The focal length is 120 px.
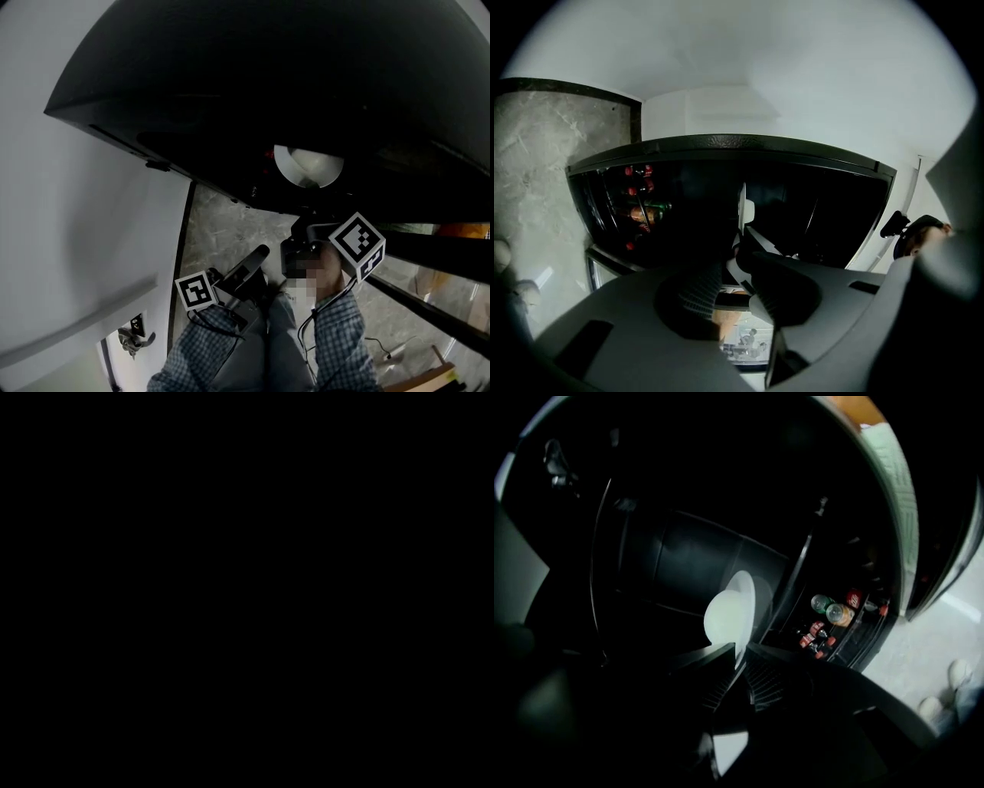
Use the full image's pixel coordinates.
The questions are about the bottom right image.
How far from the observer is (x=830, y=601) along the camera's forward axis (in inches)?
11.95

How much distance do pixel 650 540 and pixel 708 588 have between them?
8.30 inches

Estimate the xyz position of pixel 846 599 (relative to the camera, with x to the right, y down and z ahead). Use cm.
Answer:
(31.8, 2.9, 27.2)

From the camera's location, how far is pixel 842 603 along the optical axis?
27.7 centimetres

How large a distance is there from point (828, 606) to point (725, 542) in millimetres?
356

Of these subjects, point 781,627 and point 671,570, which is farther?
point 781,627

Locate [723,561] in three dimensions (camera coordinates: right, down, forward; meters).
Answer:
(-0.043, -0.078, 0.317)

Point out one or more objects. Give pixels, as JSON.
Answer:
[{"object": "plate", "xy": [734, 611]}]

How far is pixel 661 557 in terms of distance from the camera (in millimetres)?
274

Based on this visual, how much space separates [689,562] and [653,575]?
0.373ft

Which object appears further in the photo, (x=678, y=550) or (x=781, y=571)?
(x=781, y=571)

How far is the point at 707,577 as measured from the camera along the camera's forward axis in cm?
32.2

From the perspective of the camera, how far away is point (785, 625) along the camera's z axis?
452 millimetres

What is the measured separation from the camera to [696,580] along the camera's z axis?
1.040ft

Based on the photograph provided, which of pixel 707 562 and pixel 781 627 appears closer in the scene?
pixel 707 562

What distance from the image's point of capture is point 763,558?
1.101ft

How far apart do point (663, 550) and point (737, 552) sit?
203 millimetres

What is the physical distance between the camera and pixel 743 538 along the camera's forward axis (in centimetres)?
30.2
